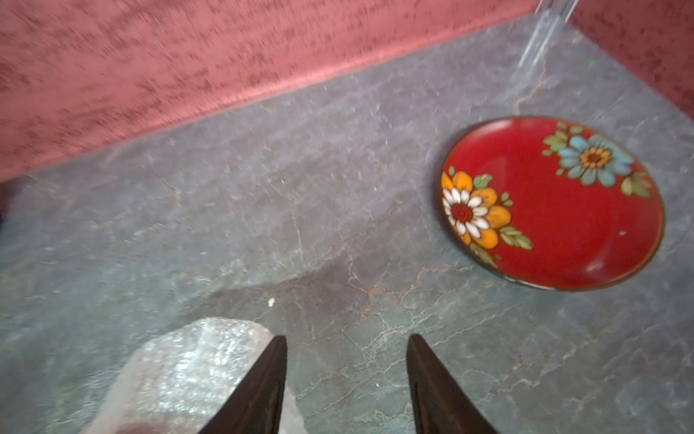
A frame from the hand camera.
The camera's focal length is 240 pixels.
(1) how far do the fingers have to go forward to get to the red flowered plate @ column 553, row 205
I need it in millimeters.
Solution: Roughly 133 mm.
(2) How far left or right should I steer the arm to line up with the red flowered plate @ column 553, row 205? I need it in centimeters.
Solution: Right: 18.5 cm.
